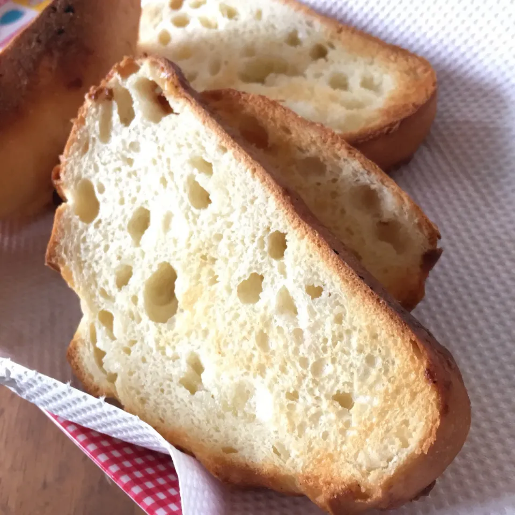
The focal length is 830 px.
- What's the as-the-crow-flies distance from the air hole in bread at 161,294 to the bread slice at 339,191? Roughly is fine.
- 2 in
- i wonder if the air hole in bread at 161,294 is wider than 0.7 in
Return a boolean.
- false
